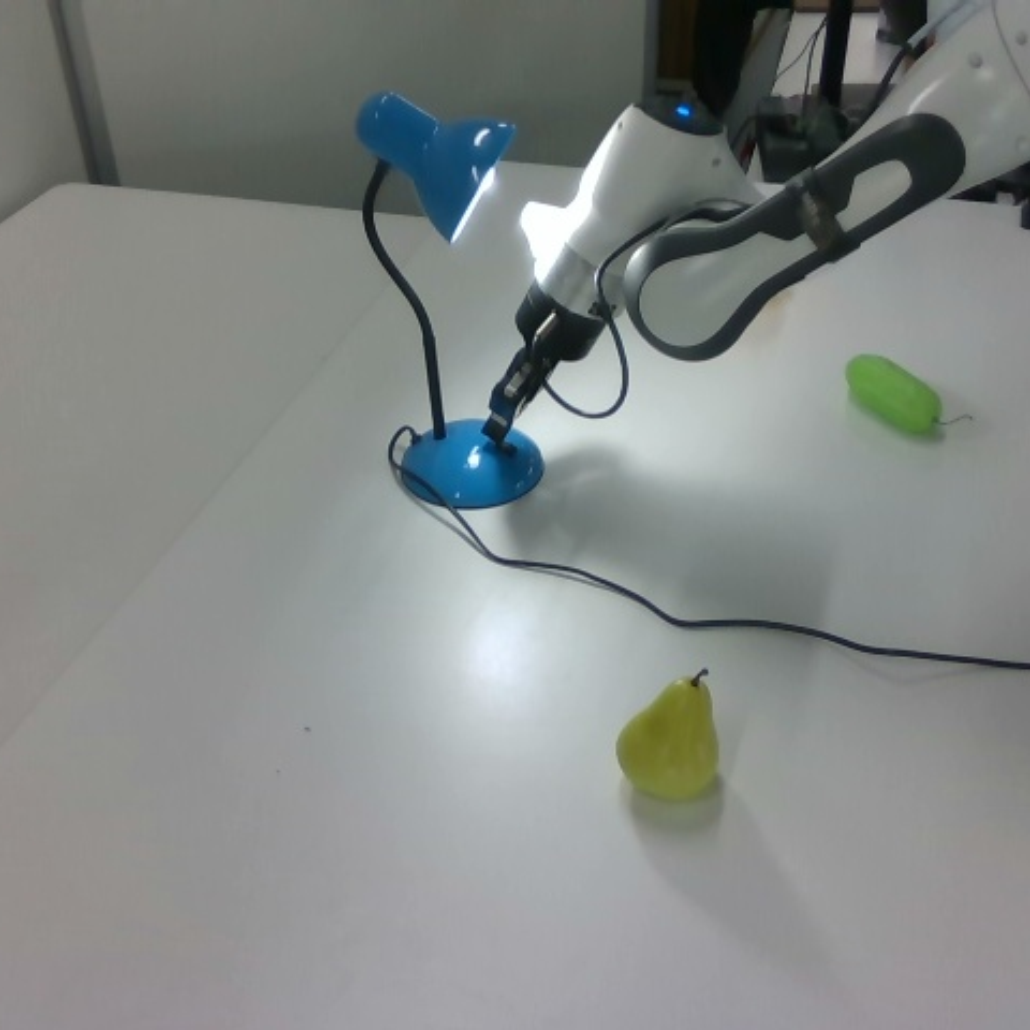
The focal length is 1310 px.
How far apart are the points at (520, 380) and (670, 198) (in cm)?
21.1
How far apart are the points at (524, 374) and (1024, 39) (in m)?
0.467
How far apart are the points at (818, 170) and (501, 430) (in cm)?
41.0
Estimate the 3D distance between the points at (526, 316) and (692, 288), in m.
0.212
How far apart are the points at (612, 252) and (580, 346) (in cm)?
10.1
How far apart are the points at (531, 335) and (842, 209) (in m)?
0.311
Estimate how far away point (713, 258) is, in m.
0.932
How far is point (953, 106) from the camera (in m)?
0.865
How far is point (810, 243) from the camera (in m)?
0.909
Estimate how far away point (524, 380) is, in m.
1.141
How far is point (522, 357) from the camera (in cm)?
113.3
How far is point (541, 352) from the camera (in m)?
1.124
